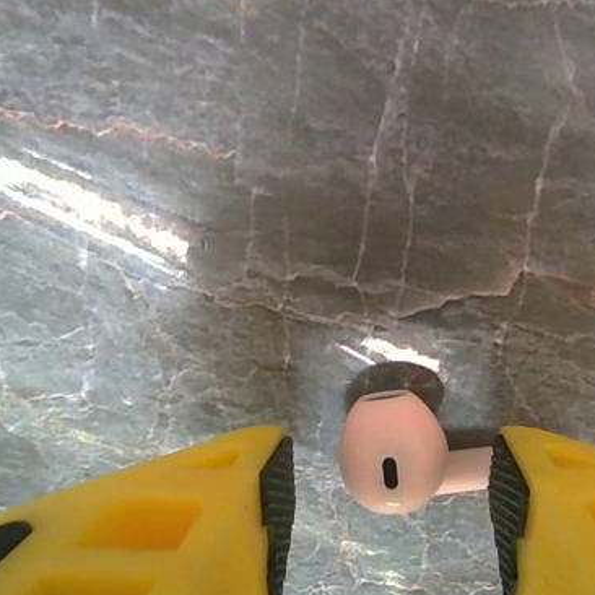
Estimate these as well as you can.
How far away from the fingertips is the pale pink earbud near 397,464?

Close to 5mm.

